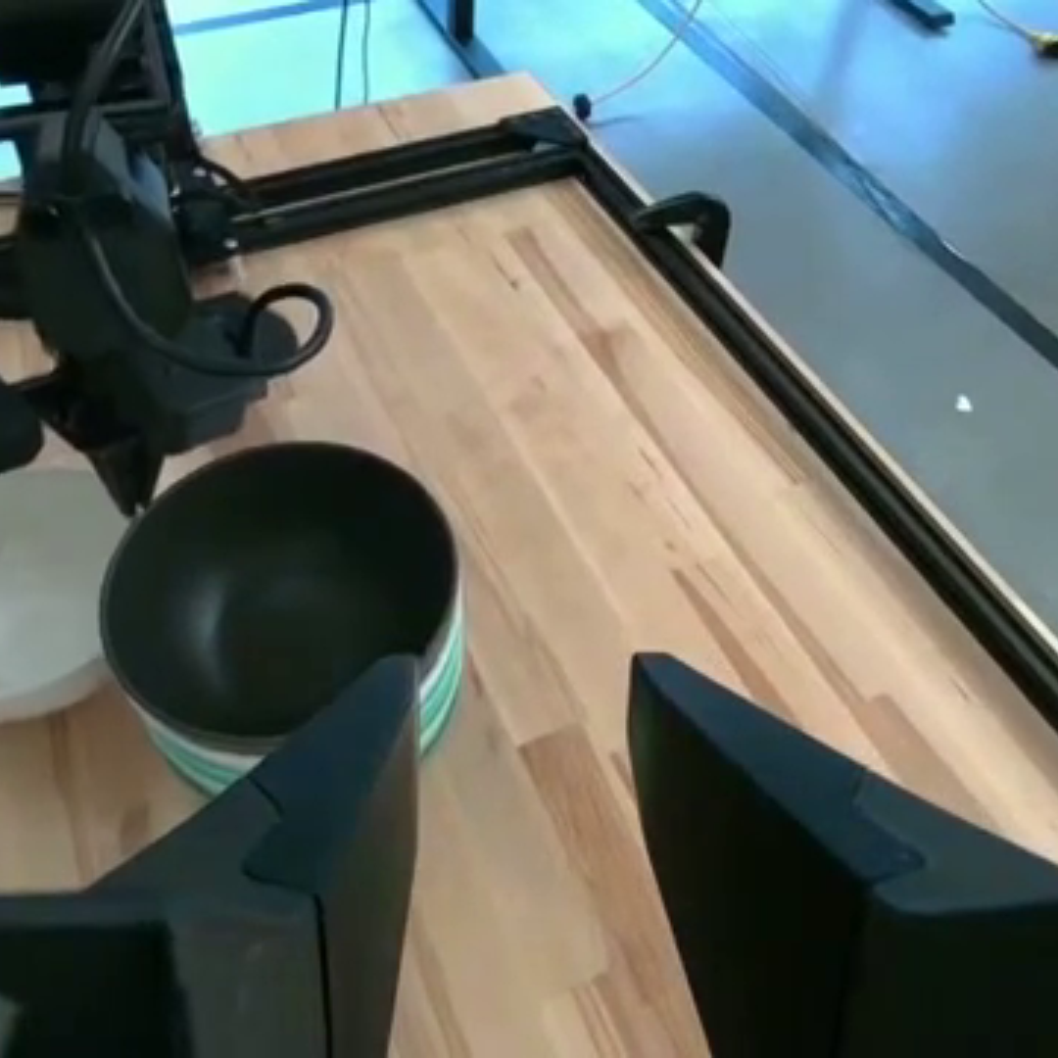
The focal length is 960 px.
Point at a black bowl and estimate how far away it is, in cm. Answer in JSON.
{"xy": [286, 562], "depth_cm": 46.6}
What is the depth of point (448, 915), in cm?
46.6
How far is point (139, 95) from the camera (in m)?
0.38
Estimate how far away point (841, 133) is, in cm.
248.4
